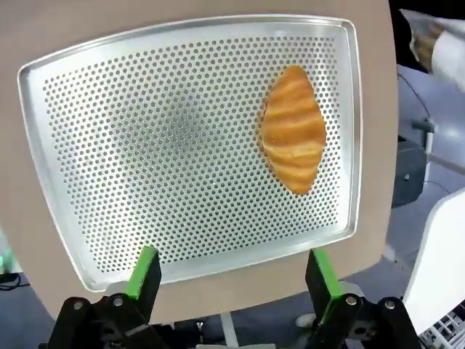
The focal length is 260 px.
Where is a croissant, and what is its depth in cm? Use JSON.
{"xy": [293, 129], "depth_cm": 26.0}
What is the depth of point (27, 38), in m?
0.206
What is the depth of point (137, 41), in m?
0.239
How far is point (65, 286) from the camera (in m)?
0.319
